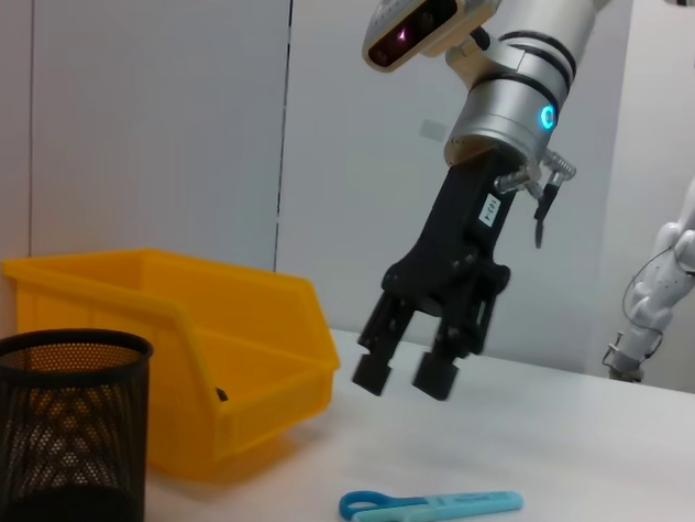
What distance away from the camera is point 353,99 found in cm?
83.7

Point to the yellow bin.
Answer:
(191, 327)

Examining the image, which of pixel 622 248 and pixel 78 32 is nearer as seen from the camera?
pixel 78 32

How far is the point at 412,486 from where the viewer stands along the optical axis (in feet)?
1.516

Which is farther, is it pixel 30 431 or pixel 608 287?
pixel 608 287

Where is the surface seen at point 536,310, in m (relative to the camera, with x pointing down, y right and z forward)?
(0.058, 0.223, 0.797)

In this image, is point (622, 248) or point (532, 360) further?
point (622, 248)

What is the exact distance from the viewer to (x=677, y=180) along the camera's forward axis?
2.245m

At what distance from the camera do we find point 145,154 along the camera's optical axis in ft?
2.070

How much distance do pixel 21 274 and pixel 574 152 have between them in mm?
580

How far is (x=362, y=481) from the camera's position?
0.461 m

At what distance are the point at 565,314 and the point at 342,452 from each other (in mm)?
391

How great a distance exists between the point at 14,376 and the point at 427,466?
295mm

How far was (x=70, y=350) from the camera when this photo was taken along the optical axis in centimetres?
39.1

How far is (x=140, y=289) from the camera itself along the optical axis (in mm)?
603

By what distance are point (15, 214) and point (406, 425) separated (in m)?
0.352

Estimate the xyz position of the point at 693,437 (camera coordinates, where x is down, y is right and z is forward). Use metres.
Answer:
(0.155, 0.304, 0.597)

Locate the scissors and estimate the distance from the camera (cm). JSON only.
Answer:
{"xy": [434, 506], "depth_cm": 42.1}

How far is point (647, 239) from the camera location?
2.294 metres
